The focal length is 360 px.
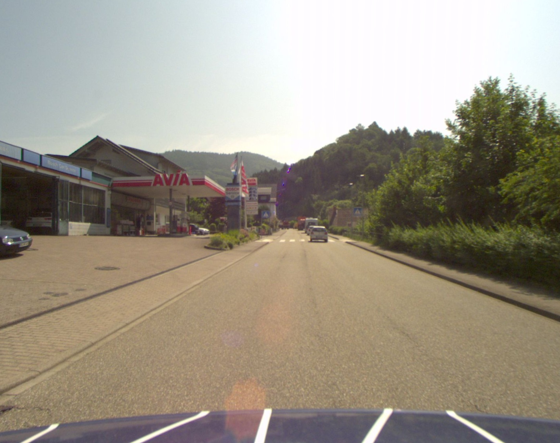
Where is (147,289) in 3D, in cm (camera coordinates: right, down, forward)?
(-351, 180, 922)

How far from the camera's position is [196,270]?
515 inches

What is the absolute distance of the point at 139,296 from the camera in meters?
8.41

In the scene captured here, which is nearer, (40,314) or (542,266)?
(40,314)

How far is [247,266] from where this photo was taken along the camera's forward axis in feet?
49.9

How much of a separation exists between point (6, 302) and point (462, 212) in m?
17.4

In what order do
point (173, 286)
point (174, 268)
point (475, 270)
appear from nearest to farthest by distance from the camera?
point (173, 286), point (475, 270), point (174, 268)

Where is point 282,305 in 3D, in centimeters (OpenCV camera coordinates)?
(4, 187, 791)

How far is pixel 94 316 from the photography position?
6521 mm

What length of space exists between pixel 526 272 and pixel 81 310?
33.9 ft

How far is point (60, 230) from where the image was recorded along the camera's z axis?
2215cm

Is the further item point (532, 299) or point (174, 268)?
point (174, 268)

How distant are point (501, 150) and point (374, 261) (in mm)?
7247

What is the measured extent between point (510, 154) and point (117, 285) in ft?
50.7

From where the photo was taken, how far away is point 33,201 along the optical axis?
1138 inches

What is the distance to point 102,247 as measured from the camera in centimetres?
1751

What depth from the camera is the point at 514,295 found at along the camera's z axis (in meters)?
9.07

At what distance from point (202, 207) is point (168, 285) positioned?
54963 mm

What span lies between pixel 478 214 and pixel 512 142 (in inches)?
137

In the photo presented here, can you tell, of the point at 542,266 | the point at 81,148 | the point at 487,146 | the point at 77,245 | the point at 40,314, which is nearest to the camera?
the point at 40,314

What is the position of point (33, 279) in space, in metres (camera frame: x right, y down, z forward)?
(-6.69, 1.58, 9.33)

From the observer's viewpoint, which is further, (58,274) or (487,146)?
(487,146)

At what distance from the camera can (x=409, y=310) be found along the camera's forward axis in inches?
297
